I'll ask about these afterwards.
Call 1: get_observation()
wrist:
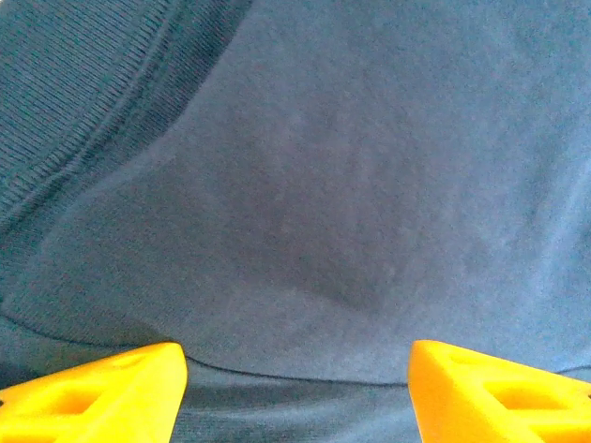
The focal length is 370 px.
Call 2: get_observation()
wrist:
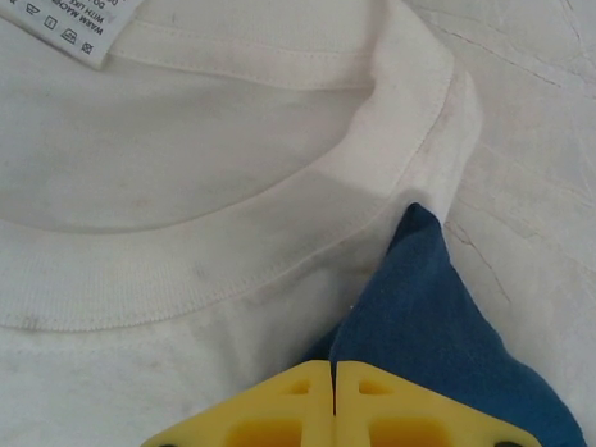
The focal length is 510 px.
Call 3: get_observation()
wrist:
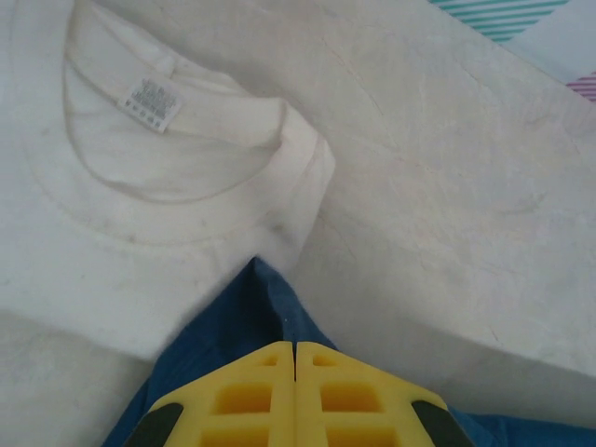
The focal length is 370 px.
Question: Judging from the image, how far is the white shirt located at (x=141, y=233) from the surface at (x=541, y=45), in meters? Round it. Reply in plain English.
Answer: From the white shirt located at (x=141, y=233) to the surface at (x=541, y=45) it is 0.37 m.

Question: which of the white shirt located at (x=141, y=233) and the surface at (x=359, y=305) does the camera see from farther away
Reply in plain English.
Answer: Between the white shirt located at (x=141, y=233) and the surface at (x=359, y=305), the more distant from the lens is the surface at (x=359, y=305).

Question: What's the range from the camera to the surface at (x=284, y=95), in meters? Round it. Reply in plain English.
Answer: Seen from the camera, the surface at (x=284, y=95) lies at a depth of 0.26 m.

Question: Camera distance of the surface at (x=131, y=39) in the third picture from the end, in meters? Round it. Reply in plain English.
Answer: Relative to the camera, the surface at (x=131, y=39) in the third picture from the end sits at a depth of 0.07 m.

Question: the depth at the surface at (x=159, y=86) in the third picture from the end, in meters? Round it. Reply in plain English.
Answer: The distance between the lens and the surface at (x=159, y=86) in the third picture from the end is 0.07 m.

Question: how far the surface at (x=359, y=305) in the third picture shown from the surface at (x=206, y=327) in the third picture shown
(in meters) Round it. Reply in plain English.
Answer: The distance separating the surface at (x=359, y=305) in the third picture shown and the surface at (x=206, y=327) in the third picture shown is roughly 0.12 m.

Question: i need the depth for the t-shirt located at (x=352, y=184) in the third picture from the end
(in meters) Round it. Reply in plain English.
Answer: The distance between the lens and the t-shirt located at (x=352, y=184) in the third picture from the end is 0.10 m.

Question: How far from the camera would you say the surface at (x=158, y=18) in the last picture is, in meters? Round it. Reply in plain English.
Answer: From where the picture was taken, the surface at (x=158, y=18) in the last picture is about 0.24 m away.

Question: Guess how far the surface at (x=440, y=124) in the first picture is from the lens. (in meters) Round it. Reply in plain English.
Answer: The distance from the camera to the surface at (x=440, y=124) in the first picture comes out to 0.10 m.

